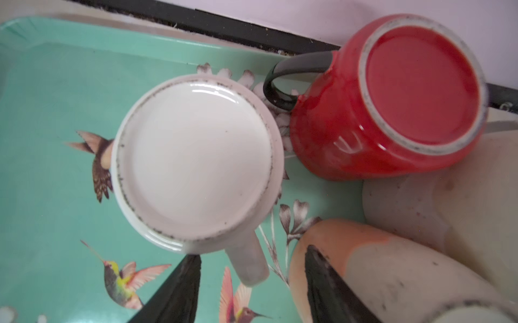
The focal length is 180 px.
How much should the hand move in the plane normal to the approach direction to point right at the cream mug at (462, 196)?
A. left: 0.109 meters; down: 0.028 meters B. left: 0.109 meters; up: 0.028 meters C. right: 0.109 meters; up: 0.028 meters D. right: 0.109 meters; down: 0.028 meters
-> C
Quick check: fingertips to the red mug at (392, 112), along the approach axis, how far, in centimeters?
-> 2.5 centimeters
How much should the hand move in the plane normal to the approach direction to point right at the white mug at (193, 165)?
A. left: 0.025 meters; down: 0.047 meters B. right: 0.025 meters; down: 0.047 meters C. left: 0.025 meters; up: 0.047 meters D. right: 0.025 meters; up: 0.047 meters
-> C
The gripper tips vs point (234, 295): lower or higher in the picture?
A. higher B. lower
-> A
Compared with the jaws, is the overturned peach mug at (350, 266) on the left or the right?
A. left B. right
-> B
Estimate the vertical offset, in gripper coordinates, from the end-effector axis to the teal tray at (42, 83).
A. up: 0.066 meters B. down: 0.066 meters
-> A
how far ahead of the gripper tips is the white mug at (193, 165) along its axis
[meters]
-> 0.009 meters
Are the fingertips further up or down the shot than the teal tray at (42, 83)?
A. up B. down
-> B
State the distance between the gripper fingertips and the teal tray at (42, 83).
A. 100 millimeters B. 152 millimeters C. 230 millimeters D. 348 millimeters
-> C
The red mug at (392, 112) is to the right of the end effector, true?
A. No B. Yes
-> B
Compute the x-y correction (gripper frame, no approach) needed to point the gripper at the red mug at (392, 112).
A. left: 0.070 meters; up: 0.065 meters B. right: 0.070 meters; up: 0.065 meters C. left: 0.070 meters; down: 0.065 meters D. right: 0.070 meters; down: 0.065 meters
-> B
